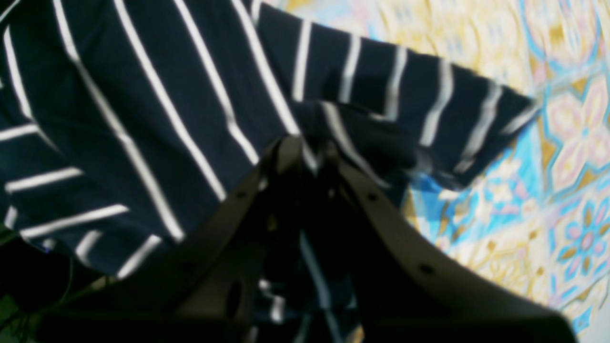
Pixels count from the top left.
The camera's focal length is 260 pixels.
The additional distance from the camera to the spot at pixel x=493, y=176, beyond the spot at pixel x=411, y=108, is 3.3 centimetres.
The camera sees the cloth seen at x=143, y=95 at a depth of 13.5 centimetres.
The distance from the camera to the spot at pixel x=330, y=107 is 14.4 centimetres.
For the spot at pixel x=596, y=160 versus the spot at pixel x=119, y=50, the deeper object is the spot at pixel x=596, y=160.
The spot at pixel x=355, y=139 lies at roughly 14.3 centimetres from the camera.
The z-distance from the camera to the spot at pixel x=210, y=108 is 14.0 centimetres.
The vector from the cloth seen at x=143, y=95 to the spot at pixel x=330, y=107 has a length of 9.9 centimetres.
